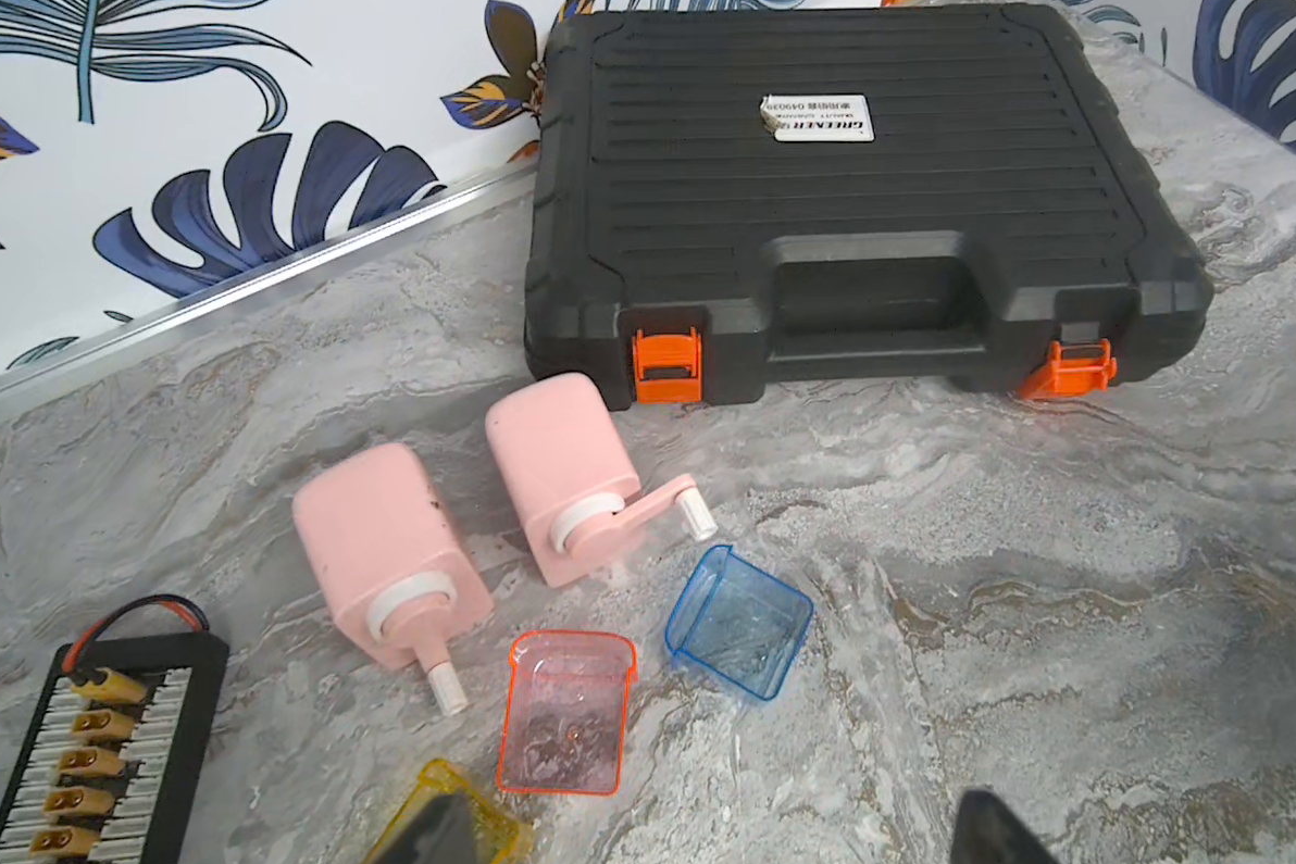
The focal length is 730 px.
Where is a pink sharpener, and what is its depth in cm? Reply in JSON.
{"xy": [402, 587], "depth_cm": 28.9}
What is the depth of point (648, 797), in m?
0.320
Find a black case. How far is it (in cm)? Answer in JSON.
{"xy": [968, 238], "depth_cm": 39.1}
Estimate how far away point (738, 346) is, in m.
0.372
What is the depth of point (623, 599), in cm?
36.6
